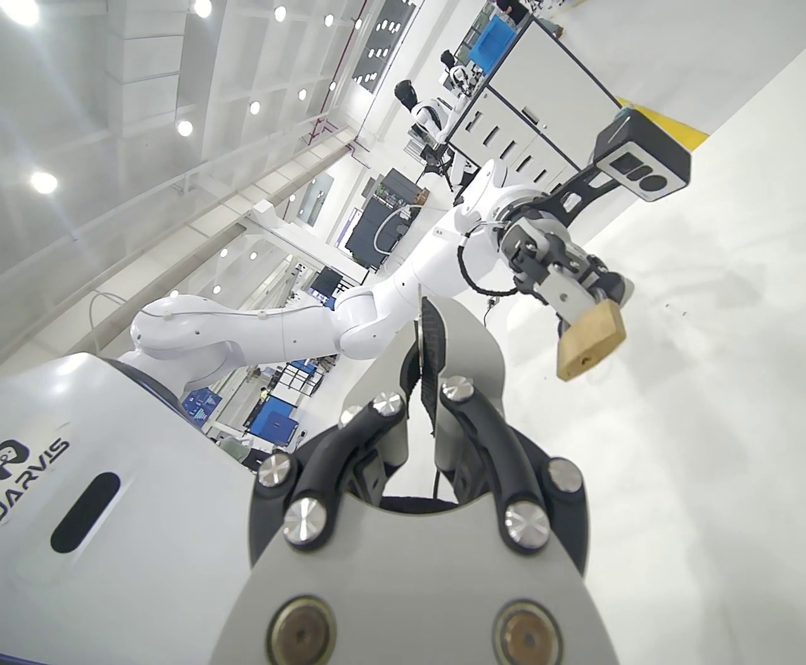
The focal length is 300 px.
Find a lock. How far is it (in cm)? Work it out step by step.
Position in the image: (593, 337)
Edge pixels: (557, 366), (621, 314)
Size in pixels = √((621 - 557)² + (366 - 314)²) = 82 px
Actual size ≈ 4.7 cm
Distance = focal length × actual size / size in pixels = 300 × 4.7 / 82 = 17.2 cm
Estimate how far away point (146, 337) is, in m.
0.383
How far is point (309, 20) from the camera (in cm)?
397.1
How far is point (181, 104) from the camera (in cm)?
315.9
